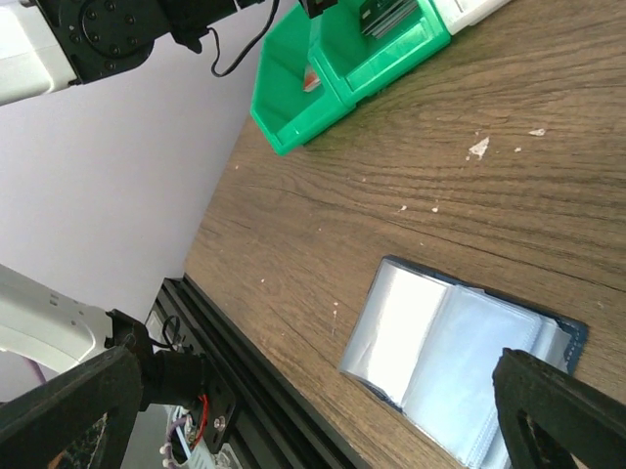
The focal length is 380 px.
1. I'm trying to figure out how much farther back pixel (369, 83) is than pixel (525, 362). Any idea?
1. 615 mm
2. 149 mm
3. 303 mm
3
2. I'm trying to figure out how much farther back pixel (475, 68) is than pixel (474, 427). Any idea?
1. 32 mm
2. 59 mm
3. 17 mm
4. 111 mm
4
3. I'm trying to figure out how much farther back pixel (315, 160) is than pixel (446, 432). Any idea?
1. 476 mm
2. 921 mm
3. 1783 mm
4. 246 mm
4
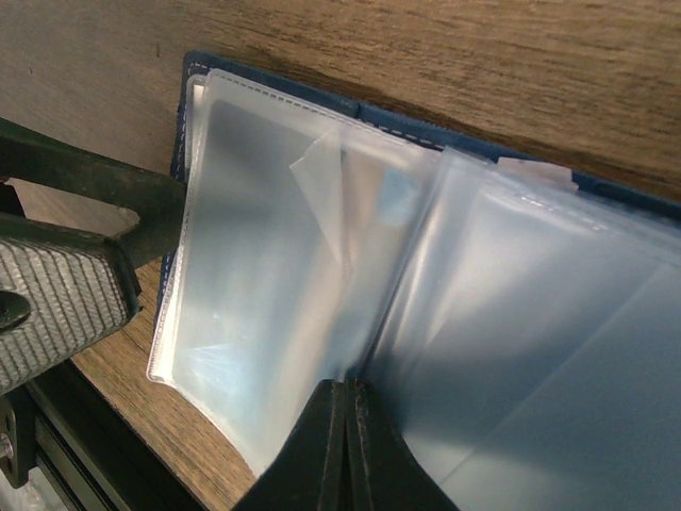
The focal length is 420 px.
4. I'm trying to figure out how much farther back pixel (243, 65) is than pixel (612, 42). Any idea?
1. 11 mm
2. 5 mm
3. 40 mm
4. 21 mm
3
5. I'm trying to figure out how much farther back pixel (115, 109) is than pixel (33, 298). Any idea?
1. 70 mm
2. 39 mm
1
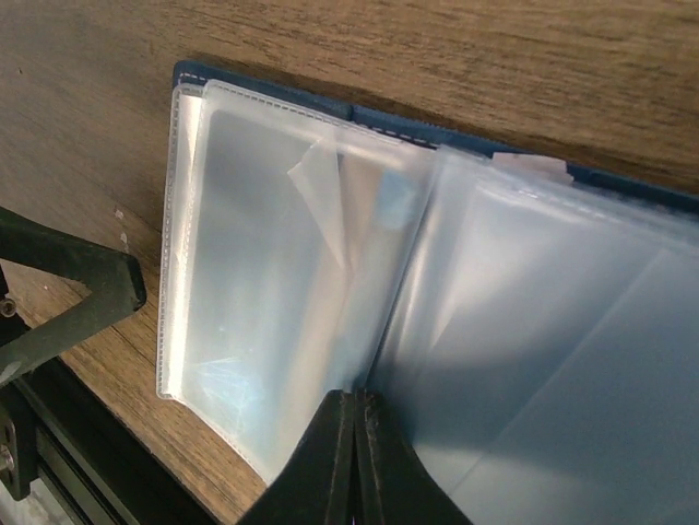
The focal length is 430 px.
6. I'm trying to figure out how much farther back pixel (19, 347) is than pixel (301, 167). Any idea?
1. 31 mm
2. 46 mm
1
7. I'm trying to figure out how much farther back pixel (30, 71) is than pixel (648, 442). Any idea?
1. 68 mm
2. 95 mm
2
